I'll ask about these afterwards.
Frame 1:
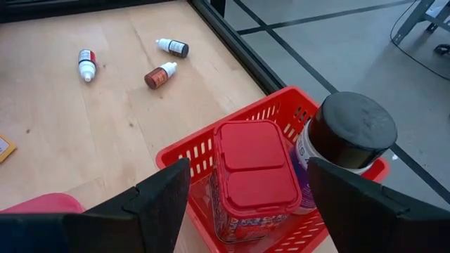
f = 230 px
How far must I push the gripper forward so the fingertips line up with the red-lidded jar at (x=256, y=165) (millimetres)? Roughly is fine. 27
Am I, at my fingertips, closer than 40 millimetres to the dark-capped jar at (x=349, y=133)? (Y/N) N
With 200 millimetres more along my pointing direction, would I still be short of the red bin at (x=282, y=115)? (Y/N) N
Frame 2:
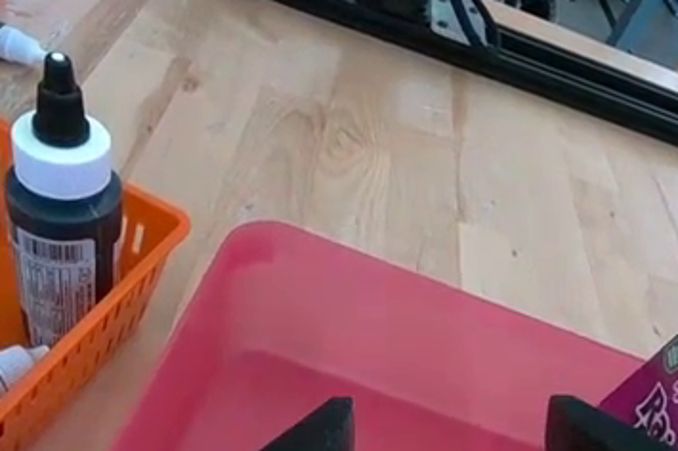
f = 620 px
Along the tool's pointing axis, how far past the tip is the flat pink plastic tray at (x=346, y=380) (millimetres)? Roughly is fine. 158
